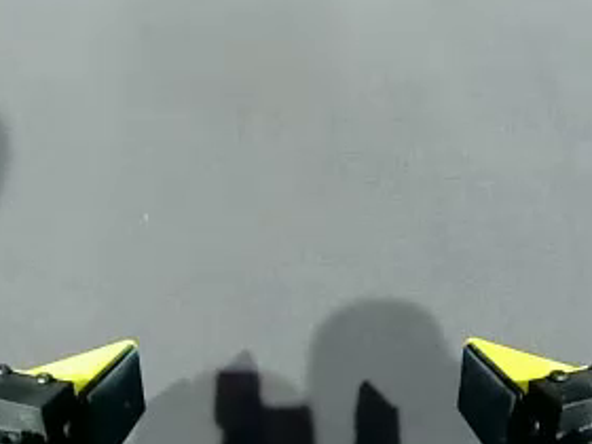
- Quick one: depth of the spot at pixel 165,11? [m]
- roughly 0.303 metres
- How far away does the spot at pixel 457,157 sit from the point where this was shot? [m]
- roughly 0.257 metres
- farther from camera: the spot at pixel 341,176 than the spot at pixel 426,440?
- yes
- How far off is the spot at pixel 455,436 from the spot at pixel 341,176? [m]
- roughly 0.156 metres
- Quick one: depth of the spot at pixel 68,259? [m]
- roughly 0.236 metres
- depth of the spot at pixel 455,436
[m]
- roughly 0.201 metres
